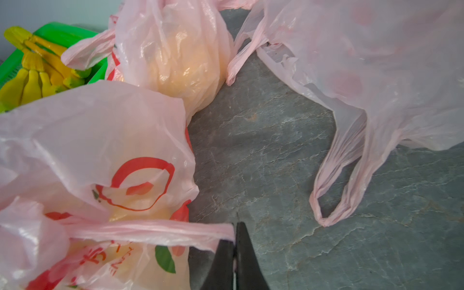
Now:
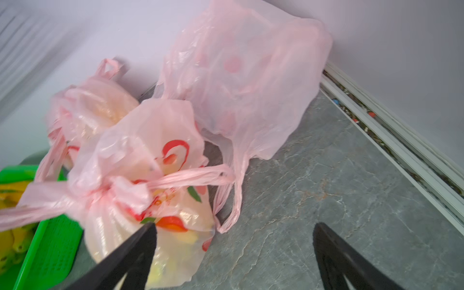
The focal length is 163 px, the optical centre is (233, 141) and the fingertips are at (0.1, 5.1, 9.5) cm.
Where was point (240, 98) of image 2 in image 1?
[371, 60]
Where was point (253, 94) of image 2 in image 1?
[395, 58]
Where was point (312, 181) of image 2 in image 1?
[446, 194]
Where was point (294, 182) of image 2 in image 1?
[415, 183]
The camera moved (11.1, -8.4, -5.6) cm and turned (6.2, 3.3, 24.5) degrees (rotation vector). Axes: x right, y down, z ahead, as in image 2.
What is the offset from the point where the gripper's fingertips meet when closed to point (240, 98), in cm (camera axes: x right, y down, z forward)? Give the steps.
In image 1: (371, 60)
Lens distortion: small
Corrected for the turn = (371, 60) rotated by (-6.2, -3.3, -24.5) degrees = (311, 41)
Disparity in x = 311 - 240 = 71 px
Pixels from centre = 311 - 233 = 78 px
Depth = (focal length * move right - pixels from centre * move ahead) / disparity = (163 * 11.1 - 78 * (-5.6)) / 71 = (1809.3 - (-436.8)) / 71 = 2246.1 / 71 = 31.6 cm
Right of the camera ~ 1.5 cm
Down from the camera ~ -7.7 cm
Offset = (right, down, depth) - fingertips = (1.5, -7.7, 31.6) - (0.1, 5.1, 9.5) = (1.4, -12.8, 22.1) cm
Between the fingers? no
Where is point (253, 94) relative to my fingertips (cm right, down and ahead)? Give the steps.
In image 1: (395, 58)
Lens distortion: small
Corrected for the turn = (395, 58) rotated by (-6.2, -3.3, -24.5) degrees = (329, 31)
Disparity in x = 329 - 253 = 76 px
Pixels from centre = 329 - 233 = 96 px
Depth = (focal length * move right - pixels from centre * move ahead) / disparity = (163 * 11.1 - 96 * (-5.6)) / 76 = (1809.3 - (-537.6)) / 76 = 2346.9 / 76 = 30.9 cm
Right of the camera ~ 3.8 cm
Down from the camera ~ -8.3 cm
Offset = (right, down, depth) - fingertips = (3.8, -8.3, 30.9) - (0.1, 5.1, 9.5) = (3.7, -13.4, 21.4) cm
Between the fingers? no
